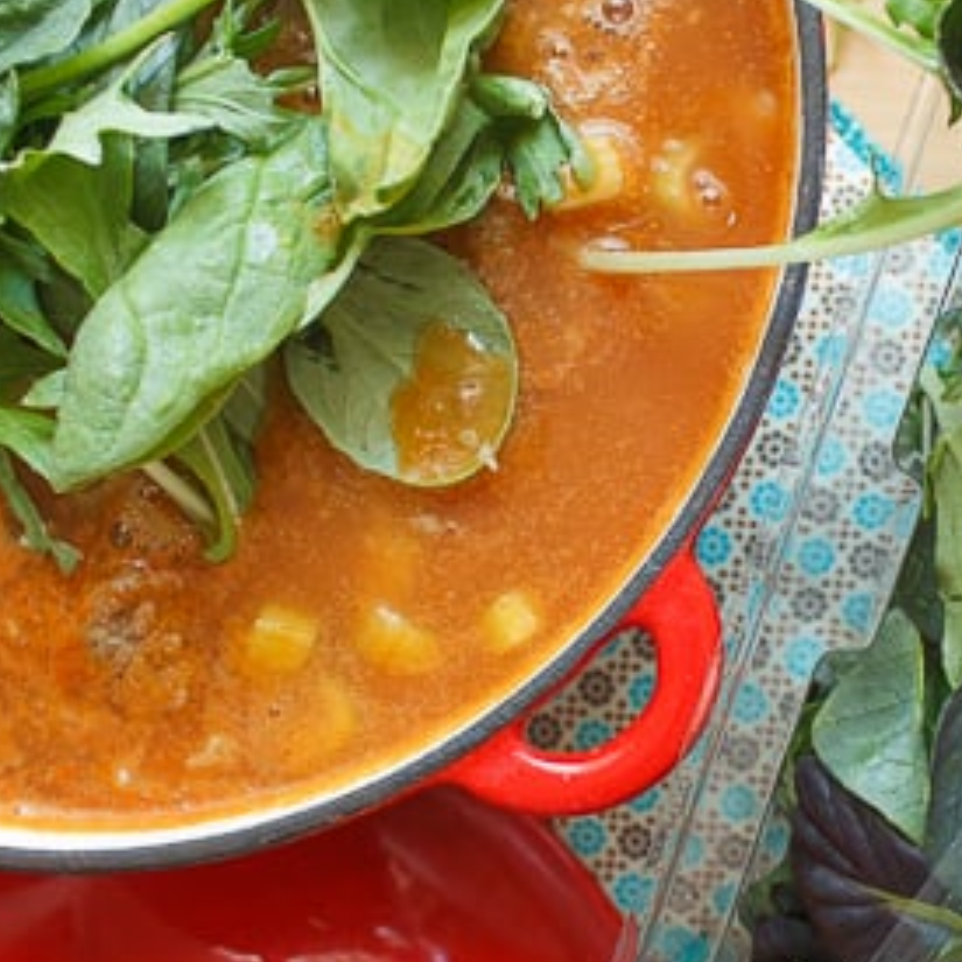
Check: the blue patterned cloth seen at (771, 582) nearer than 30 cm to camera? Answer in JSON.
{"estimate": false}

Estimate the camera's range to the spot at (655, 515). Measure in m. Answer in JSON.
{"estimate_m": 0.650}

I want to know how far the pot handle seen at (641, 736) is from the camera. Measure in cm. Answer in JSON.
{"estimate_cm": 63.9}

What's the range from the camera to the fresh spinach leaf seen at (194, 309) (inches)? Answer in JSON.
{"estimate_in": 23.7}

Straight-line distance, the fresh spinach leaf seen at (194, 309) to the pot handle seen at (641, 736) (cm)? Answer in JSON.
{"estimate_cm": 11.6}

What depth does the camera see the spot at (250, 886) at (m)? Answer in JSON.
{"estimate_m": 0.690}

